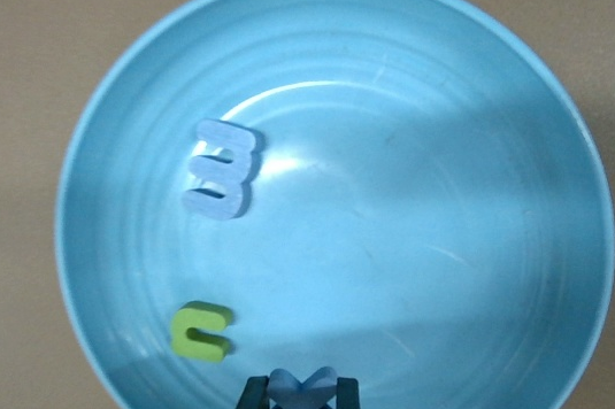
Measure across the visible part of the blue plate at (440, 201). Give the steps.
Real size ≈ 19.2 cm
Edges: (58, 199), (614, 226)
Size in pixels = √((614 − 58)² + (226 − 199)²) = 557 px
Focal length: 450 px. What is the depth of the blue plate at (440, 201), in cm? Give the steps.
Depth = focal length × real size ÷ size in pixels = 450 × 19.2 ÷ 557 = 15.5 cm
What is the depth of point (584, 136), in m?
0.14
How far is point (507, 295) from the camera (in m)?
0.17
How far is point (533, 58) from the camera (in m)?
0.13
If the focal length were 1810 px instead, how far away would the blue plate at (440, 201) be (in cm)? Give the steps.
Depth = focal length × real size ÷ size in pixels = 1810 × 19.2 ÷ 557 = 62.4 cm
